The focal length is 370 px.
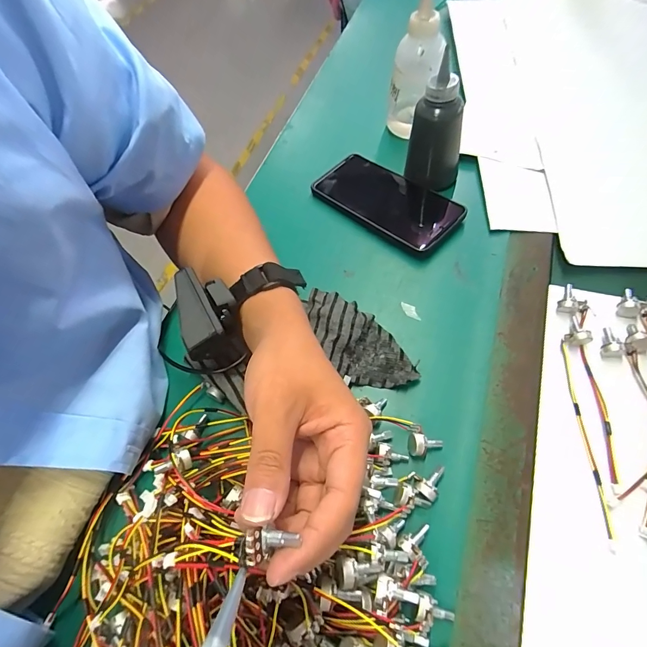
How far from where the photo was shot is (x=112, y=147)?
255 mm

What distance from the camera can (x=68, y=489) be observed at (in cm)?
25.3

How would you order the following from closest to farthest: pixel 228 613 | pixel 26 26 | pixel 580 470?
pixel 228 613 < pixel 26 26 < pixel 580 470

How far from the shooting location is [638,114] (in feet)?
2.726

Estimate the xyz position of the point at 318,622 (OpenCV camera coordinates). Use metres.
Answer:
(-0.003, 0.166, 0.205)

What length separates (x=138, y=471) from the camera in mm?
291

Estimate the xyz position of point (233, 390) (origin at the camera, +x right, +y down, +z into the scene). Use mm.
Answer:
(-70, 53, 290)

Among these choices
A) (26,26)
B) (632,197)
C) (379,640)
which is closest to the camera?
(26,26)

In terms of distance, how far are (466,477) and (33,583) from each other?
296mm

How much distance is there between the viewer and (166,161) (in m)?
0.298

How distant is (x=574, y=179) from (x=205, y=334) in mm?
1148

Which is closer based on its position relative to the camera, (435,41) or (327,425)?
(327,425)

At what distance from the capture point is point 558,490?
0.277m

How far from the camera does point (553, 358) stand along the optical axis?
33.1 cm

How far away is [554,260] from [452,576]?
1.003 ft

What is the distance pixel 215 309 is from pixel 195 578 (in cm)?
16.8

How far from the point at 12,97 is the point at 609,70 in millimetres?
1062

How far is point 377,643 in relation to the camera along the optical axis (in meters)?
0.213

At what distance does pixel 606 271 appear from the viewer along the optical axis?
0.361 m

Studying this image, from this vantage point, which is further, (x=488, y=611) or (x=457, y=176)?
(x=457, y=176)

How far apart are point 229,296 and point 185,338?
0.043 meters

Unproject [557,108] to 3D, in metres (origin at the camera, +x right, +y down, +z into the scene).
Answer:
(0.573, -0.528, 0.908)

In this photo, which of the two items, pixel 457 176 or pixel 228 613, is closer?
pixel 228 613
